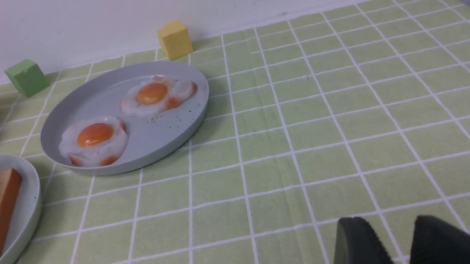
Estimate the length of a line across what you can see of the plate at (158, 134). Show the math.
Real size ≈ 18.3 cm
Edges: (46, 154), (208, 83)
Size in the image = sqrt((208 - 46)^2 + (154 - 83)^2) = 177 px
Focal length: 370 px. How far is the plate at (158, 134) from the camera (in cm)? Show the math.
Depth = focal length * real size / size in the image = 370 * 18.3 / 177 = 38.3 cm
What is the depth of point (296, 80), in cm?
42.1
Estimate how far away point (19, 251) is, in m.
0.30
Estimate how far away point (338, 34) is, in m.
0.48
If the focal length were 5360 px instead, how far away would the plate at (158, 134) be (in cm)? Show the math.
Depth = focal length * real size / size in the image = 5360 * 18.3 / 177 = 554.2 cm
